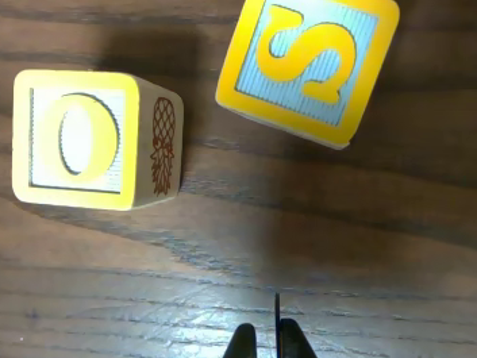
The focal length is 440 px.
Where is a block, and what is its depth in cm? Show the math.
Position in the image: (96, 139)
Edge pixels: (13, 137), (181, 143)
Size in pixels = √((181 - 13)² + (143 - 137)²) = 168 px
True size ≈ 3.9 cm
Depth = focal length · true size / size in pixels = 440 · 3.9 / 168 = 10.2 cm
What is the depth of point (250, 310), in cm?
12.4
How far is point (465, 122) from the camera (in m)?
0.111
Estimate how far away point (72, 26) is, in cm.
12.5
